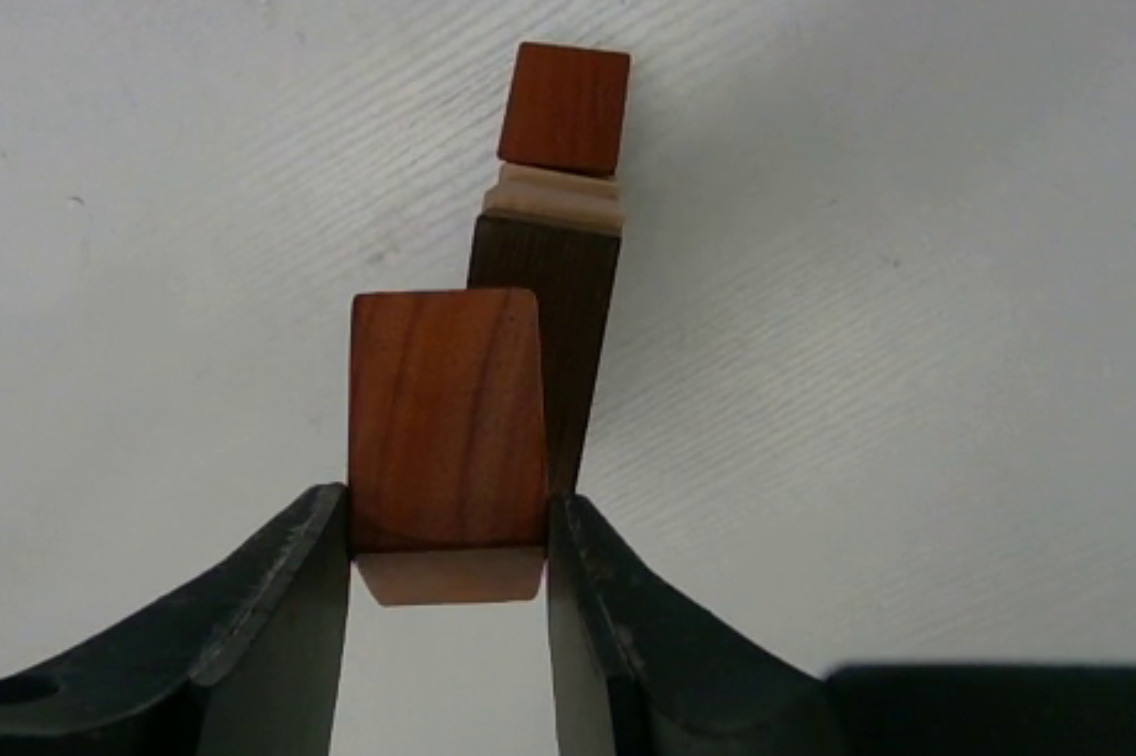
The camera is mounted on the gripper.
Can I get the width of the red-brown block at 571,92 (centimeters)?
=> 2.9 centimeters
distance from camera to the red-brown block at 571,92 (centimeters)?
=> 24.4 centimeters
